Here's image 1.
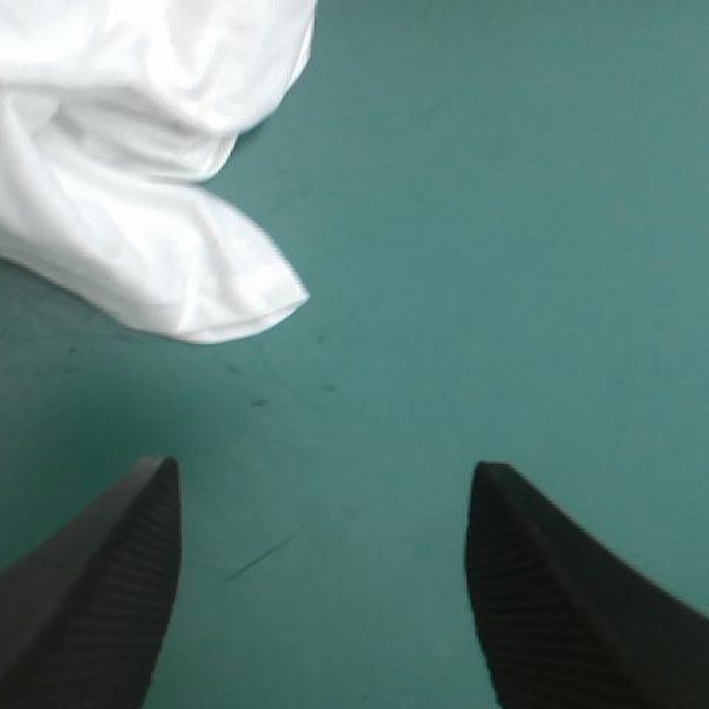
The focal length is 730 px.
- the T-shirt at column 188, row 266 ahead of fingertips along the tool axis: 0.194 meters
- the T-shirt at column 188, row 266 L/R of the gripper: left
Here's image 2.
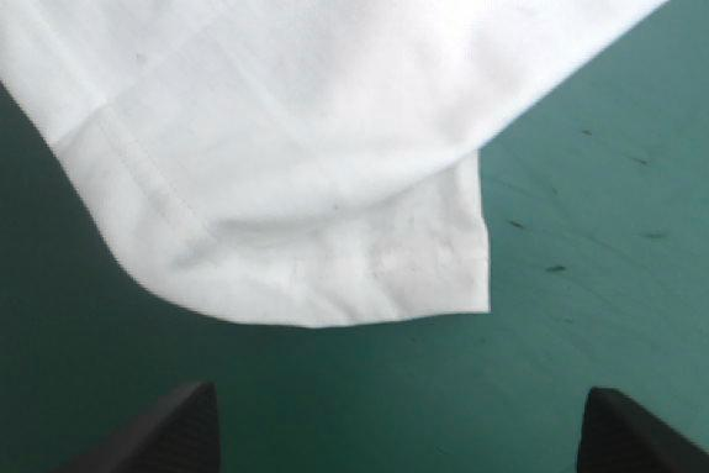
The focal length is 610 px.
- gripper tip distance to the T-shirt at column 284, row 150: 0.087 meters
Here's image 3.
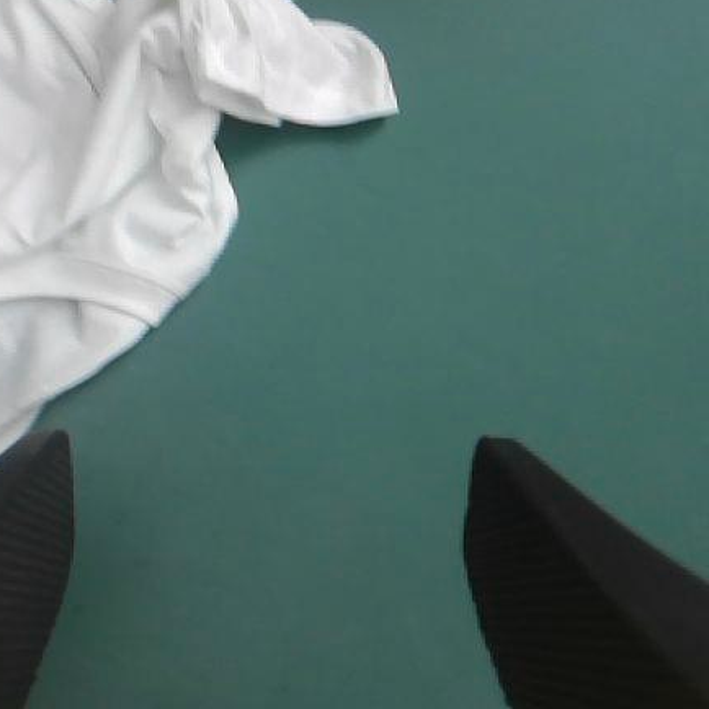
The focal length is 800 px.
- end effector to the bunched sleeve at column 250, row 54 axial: 0.320 meters
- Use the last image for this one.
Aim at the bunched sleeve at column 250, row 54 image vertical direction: up
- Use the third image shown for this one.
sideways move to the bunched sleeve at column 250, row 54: 0.008 meters left
